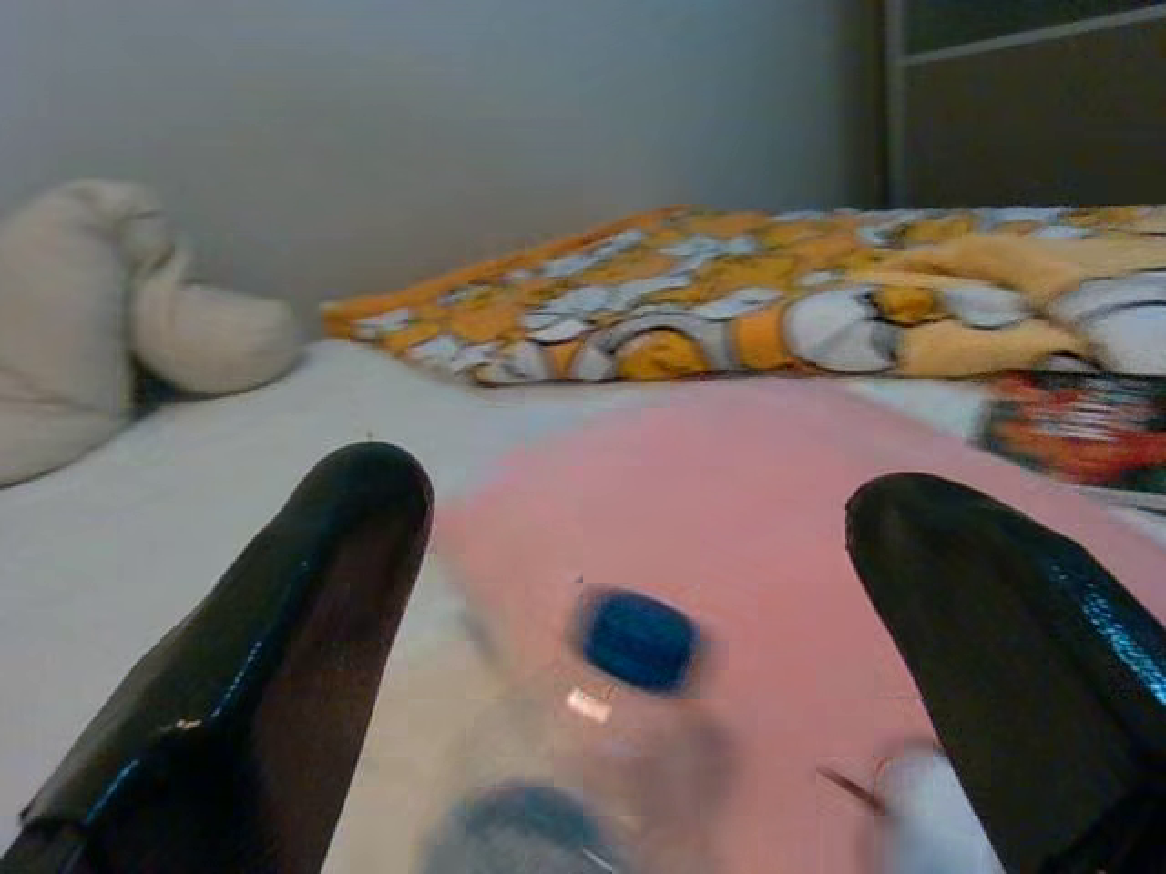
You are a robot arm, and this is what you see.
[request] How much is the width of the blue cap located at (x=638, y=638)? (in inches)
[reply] 1 inch
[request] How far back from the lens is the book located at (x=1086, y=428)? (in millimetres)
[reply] 490 millimetres
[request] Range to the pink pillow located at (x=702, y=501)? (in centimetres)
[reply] 27 centimetres
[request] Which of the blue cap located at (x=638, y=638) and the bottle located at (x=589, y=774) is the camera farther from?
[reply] the bottle
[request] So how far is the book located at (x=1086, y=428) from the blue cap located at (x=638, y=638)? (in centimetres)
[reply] 46 centimetres
